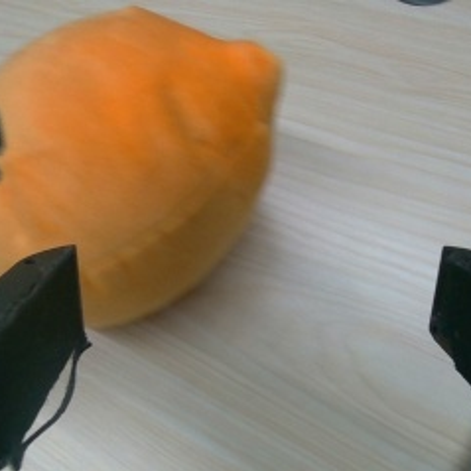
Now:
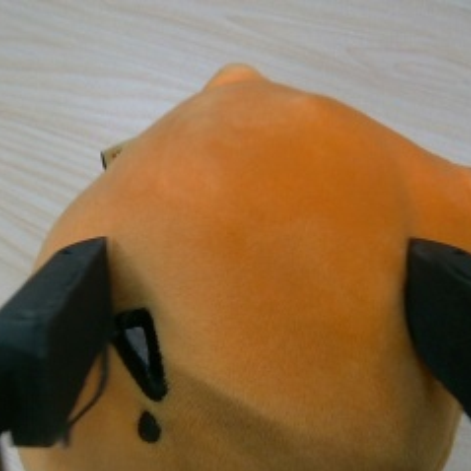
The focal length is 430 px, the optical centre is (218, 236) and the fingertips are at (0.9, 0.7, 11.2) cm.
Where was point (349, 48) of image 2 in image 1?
[246, 31]
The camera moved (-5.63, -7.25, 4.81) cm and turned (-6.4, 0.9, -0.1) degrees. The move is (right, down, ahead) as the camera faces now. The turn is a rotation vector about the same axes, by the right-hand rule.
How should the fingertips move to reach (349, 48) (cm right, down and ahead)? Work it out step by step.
In image 1: (246, 31)
Lens distortion: small
With the camera's turn undone = (246, 31) rotated by (6.4, -0.9, 0.1) degrees = (241, -31)
Disparity in x = 241 - 349 = -108 px
Pixels from centre = 241 - 218 = 23 px
Depth = (focal length * move right - pixels from centre * move ahead) / disparity = (430 * (-5.63) - 23 * 4.81) / (-108) = (-2420.9 - 110.63) / (-108) = -2531.53 / (-108) = 23.4 cm
Right of the camera = (x - centre x) * depth / focal length = (349 - 218) * 23.4 / 430 = 7.1 cm
Down from the camera = (y - centre y) * depth / focal length = (48 - 236) * 23.4 / 430 = -10.2 cm
From the fingertips = (right, down, depth) - fingertips = (7.1, -10.2, 23.4) - (0.9, 0.7, 11.2) = (6.2, -10.9, 12.2) cm
Between the fingers? no
